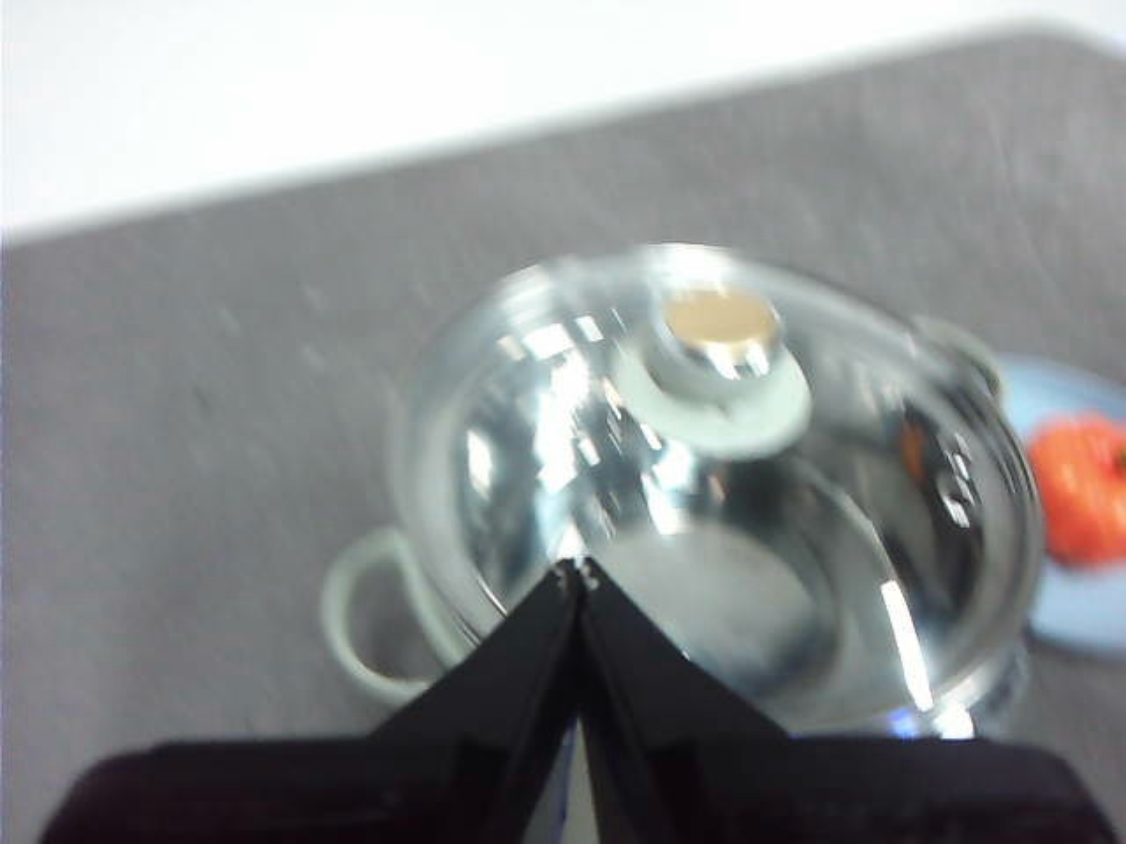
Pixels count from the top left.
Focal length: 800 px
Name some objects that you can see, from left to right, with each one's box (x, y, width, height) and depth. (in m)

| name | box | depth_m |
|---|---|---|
| silver metal pot | [322, 244, 720, 491] | 0.374 |
| blue plate | [1001, 355, 125, 301] | 0.407 |

